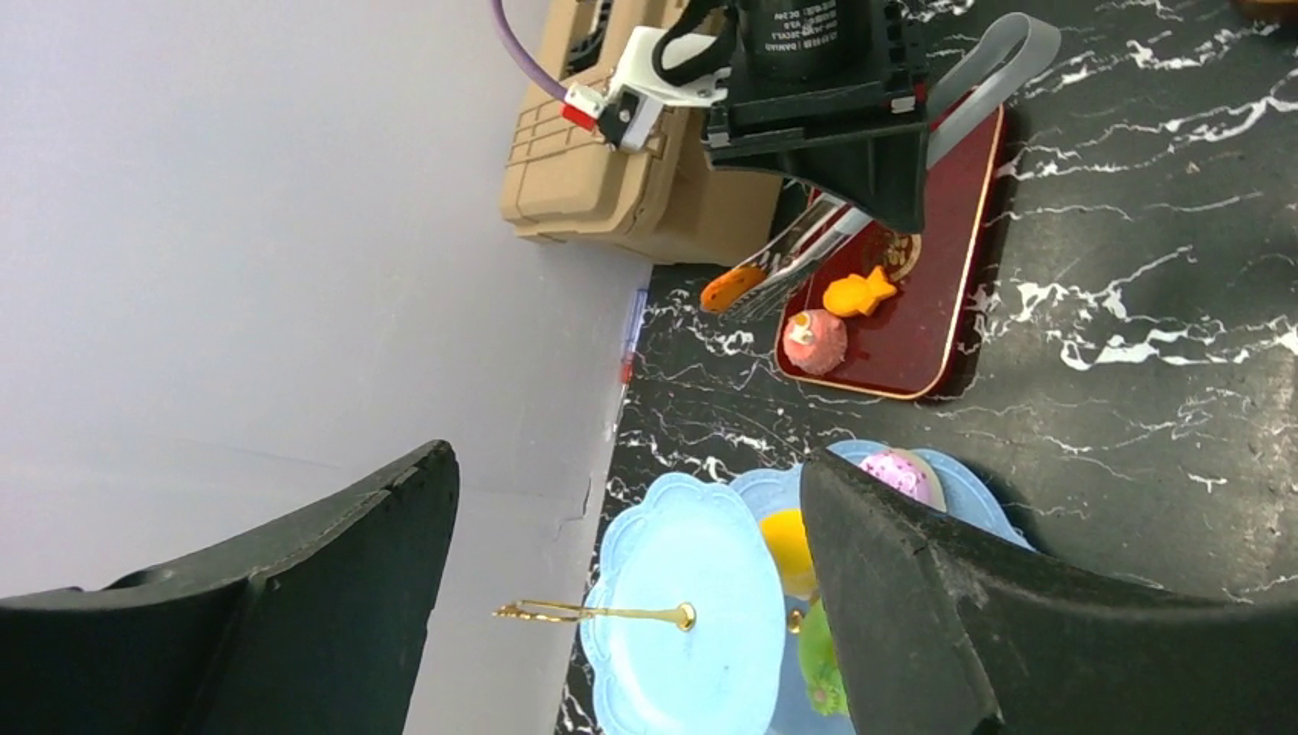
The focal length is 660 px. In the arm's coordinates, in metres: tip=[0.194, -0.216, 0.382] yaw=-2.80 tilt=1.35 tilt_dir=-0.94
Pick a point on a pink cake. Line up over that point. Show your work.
Pink cake: at (813, 343)
Where the gripper would land: (1158, 540)
Gap right in the image ≈ -0.198 m
Gap up in the image ≈ 0.175 m
Image right, in the arm's axes = (cos(yaw), sin(yaw)) = (cos(-2.80), sin(-2.80)) = (-0.942, -0.335)
Image up, in the arm's axes = (-sin(yaw), cos(yaw)) = (0.335, -0.942)
Move = gap right × image right + gap up × image up = -0.198 × (-0.942, -0.335) + 0.175 × (0.335, -0.942) = (0.245, -0.099) m
Target = tip + move = (0.194, -0.216) + (0.245, -0.099) = (0.439, -0.315) m
Distance to move = √(0.245² + (-0.099)²) = 0.264 m
Lined up before moving (within 0.02 m)? 0.264 ≥ 0.02, so no
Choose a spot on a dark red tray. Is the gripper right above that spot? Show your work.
Dark red tray: at (894, 366)
Where the gripper would land: (1158, 540)
Gap right in the image ≈ -0.143 m
Gap up in the image ≈ 0.144 m
Image right, in the arm's axes = (cos(yaw), sin(yaw)) = (cos(-2.80), sin(-2.80)) = (-0.942, -0.335)
Image up, in the arm's axes = (-sin(yaw), cos(yaw)) = (0.335, -0.942)
Move = gap right × image right + gap up × image up = -0.143 × (-0.942, -0.335) + 0.144 × (0.335, -0.942) = (0.183, -0.088) m
Target = tip + move = (0.194, -0.216) + (0.183, -0.088) = (0.377, -0.304) m
Distance to move = √(0.183² + (-0.088)²) = 0.203 m
Lined up (within 0.02 m)? 0.203 ≥ 0.02, so no
